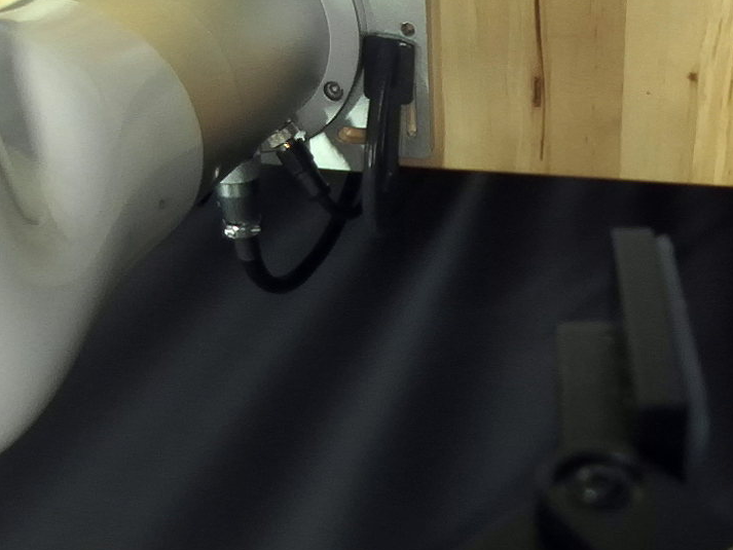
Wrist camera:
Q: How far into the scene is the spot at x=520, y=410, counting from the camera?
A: Somewhere near 739 millimetres.
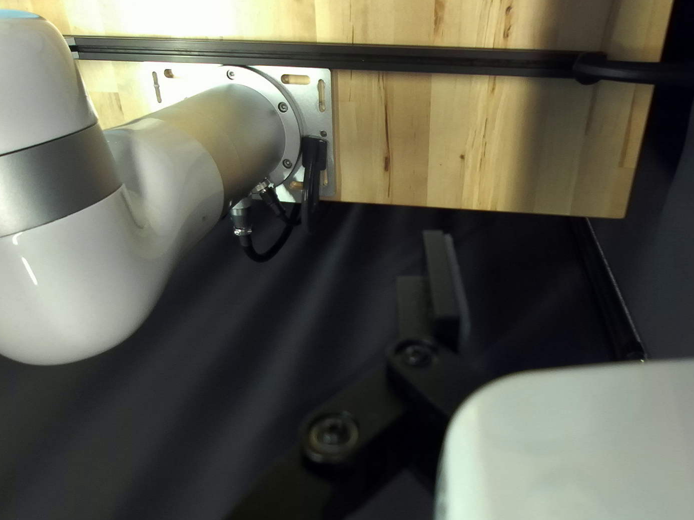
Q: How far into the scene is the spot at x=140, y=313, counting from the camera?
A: Somewhere near 316 millimetres.
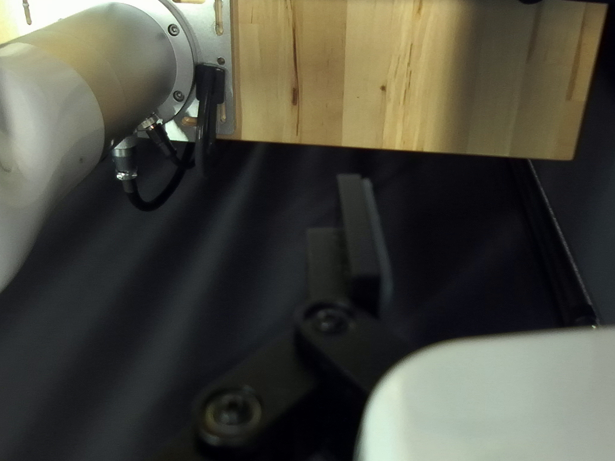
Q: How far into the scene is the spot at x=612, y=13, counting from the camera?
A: Somewhere near 614 millimetres.
